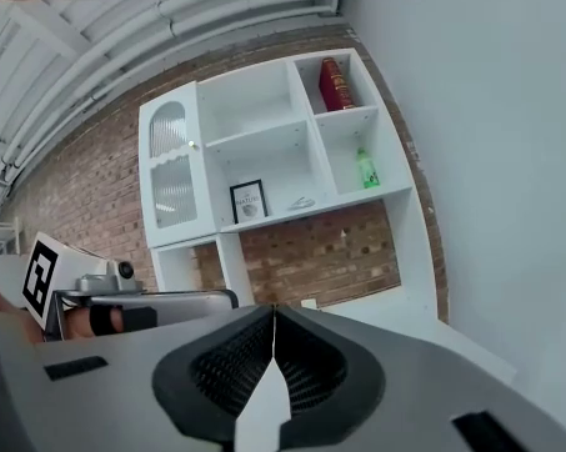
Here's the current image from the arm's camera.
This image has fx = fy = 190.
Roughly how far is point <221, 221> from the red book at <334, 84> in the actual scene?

68.7 cm

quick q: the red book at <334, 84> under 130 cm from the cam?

yes

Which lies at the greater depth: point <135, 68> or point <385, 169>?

point <135, 68>

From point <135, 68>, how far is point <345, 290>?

193.7 cm

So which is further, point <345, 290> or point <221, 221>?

point <345, 290>

